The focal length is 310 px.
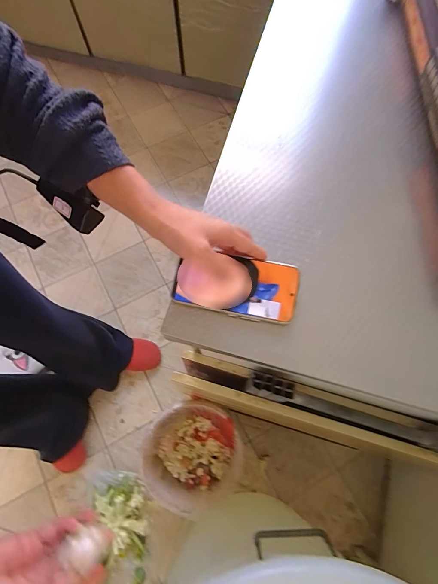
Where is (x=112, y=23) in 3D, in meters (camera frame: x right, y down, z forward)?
(-0.421, -1.061, 1.239)

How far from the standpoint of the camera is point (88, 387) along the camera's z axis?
97.8cm

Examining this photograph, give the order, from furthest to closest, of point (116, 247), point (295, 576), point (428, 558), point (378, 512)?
point (116, 247)
point (378, 512)
point (428, 558)
point (295, 576)

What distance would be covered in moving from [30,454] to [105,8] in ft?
5.36

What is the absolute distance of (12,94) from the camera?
0.27 metres

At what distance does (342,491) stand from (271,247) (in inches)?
37.85

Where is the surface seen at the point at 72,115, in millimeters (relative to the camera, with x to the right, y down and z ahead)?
(-132, -159, 282)

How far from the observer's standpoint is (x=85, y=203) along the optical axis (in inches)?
13.30

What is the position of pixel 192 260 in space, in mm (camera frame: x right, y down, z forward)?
(-33, -40, 387)

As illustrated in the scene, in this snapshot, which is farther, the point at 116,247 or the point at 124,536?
the point at 116,247

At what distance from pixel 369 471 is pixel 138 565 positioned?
0.78 meters

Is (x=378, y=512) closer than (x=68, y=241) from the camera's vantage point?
Yes

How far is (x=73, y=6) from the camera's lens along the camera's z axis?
1237 mm

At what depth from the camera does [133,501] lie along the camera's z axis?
3.070ft

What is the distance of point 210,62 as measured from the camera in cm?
126.7

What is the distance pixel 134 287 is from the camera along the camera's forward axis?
3.912 ft

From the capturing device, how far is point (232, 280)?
0.39 meters

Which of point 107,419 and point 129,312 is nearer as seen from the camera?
point 107,419

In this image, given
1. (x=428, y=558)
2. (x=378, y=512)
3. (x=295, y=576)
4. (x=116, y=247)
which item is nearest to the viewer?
(x=295, y=576)

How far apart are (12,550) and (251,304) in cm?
32.4

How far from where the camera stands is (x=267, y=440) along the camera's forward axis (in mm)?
1043

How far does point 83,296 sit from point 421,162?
43.03 inches

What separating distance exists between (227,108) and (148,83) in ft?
1.28
